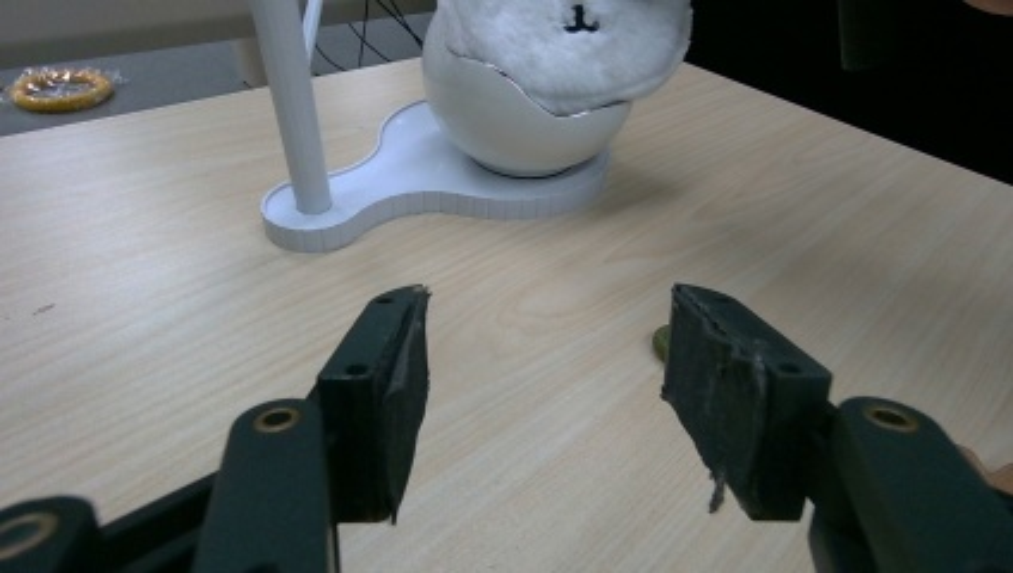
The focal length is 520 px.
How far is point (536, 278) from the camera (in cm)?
28.8
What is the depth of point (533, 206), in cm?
32.5
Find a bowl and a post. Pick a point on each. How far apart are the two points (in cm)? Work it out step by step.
Bowl: at (514, 127), depth ≈ 29.0 cm
Post: at (287, 108), depth ≈ 25.3 cm
Gap across the image ≈ 11.2 cm
Depth gap = 29.0 - 25.3 = 3.7 cm
Straight-line distance = sqrt(gap across the image^2 + depth gap^2) = sqrt(11.2^2 + 3.7^2) = 11.8 cm
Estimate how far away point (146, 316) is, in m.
0.24
